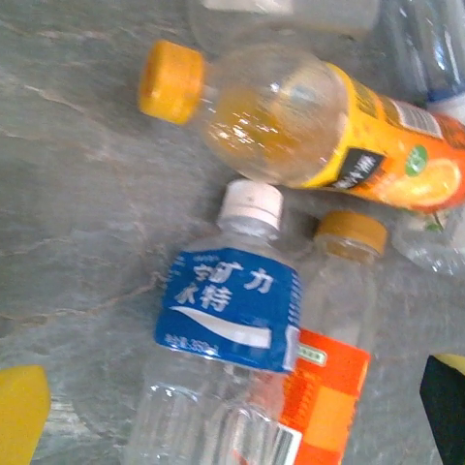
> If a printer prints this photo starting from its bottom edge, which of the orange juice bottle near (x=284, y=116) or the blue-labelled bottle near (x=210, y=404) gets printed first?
the blue-labelled bottle
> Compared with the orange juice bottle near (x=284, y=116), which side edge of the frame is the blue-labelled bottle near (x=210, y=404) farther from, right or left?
right
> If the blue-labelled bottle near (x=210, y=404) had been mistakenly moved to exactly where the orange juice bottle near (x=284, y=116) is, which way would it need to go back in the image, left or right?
left
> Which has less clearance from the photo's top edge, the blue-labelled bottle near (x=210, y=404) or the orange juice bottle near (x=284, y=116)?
the orange juice bottle
